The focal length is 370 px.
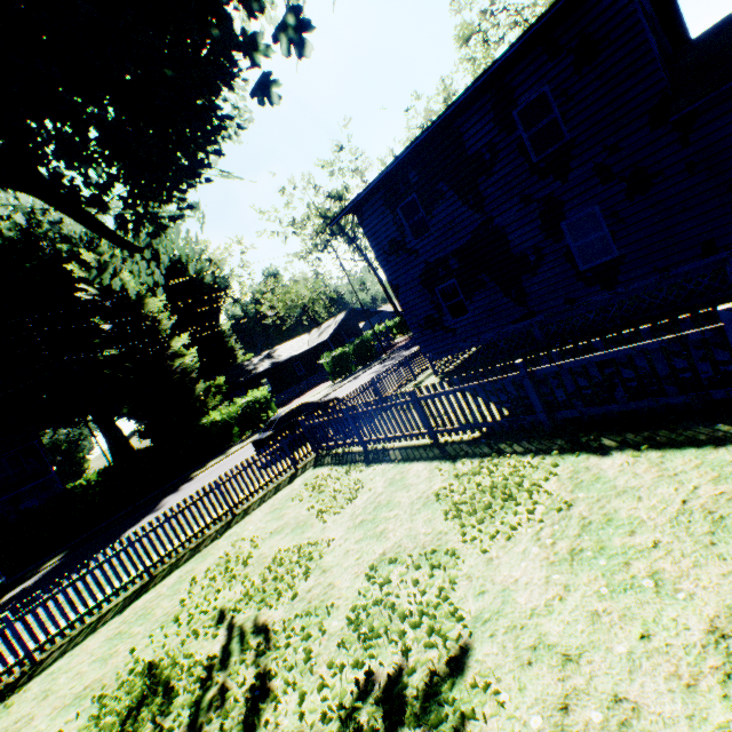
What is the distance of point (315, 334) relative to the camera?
5025 cm

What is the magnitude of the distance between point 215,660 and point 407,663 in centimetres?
325

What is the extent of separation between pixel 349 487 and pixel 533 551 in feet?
17.2

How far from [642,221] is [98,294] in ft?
111

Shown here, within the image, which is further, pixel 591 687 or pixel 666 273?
pixel 666 273

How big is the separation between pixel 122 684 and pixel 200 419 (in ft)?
74.6

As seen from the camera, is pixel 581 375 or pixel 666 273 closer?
pixel 581 375

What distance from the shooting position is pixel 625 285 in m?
10.6

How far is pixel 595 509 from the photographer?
15.2ft

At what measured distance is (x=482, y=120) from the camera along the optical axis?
445 inches

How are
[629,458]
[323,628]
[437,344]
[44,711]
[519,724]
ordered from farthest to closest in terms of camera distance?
[437,344], [44,711], [629,458], [323,628], [519,724]

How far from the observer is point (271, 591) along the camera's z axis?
635cm

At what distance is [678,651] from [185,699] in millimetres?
5697

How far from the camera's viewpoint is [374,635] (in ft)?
14.2

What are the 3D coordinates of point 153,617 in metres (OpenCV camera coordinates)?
(-4.37, 5.17, 7.54)

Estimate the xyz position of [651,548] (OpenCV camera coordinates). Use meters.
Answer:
(2.94, 1.88, 3.77)

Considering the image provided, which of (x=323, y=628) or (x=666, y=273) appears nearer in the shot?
(x=323, y=628)

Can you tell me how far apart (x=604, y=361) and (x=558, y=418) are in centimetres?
138

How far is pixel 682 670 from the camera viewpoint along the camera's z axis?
8.95 ft

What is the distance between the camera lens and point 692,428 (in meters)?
5.20

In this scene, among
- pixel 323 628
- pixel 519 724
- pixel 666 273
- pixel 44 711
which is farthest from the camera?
pixel 666 273

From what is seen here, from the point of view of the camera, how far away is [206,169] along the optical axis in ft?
38.9

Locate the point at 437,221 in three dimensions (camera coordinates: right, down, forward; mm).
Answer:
(2649, -5361, 13562)
